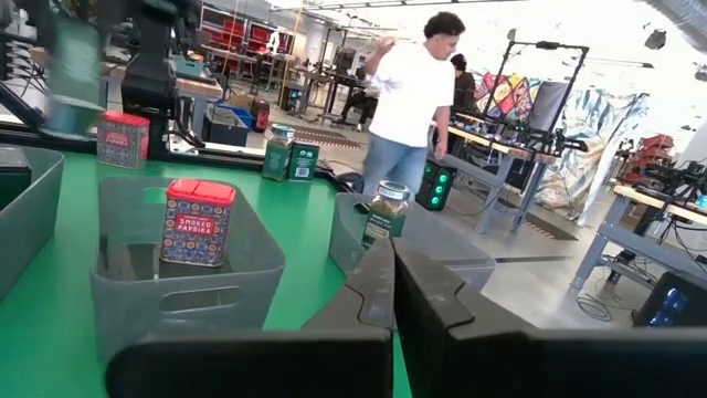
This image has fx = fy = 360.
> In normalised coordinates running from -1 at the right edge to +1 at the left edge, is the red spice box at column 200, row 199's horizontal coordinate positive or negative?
Positive.
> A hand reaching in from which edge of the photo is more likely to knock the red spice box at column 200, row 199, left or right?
Left.
